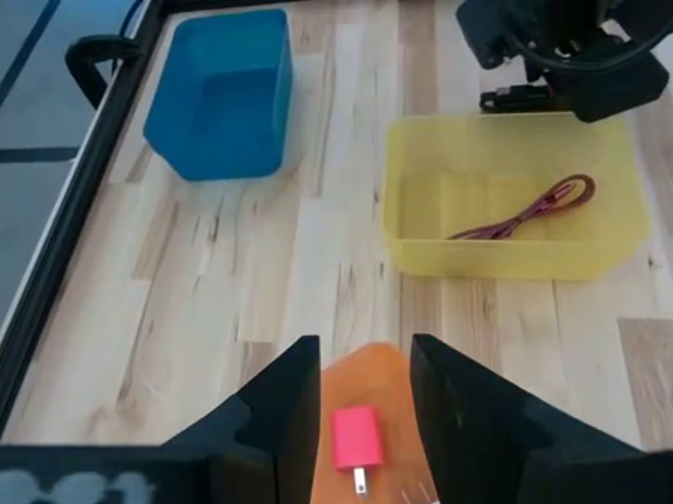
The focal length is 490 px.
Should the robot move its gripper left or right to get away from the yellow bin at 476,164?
Left.
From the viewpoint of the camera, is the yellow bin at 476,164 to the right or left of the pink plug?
Right.
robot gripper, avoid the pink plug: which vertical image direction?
Up.
